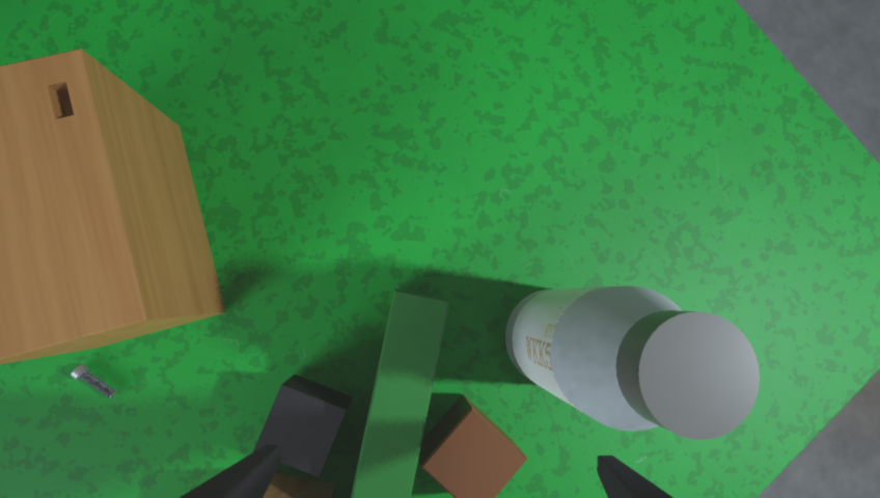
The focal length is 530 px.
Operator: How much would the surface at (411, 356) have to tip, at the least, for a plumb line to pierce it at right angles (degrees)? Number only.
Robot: 0
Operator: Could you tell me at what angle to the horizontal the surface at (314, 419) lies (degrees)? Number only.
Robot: 0
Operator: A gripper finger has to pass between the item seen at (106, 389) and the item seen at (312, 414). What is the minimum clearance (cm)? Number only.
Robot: 7
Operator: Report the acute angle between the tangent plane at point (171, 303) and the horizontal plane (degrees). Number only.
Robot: 90
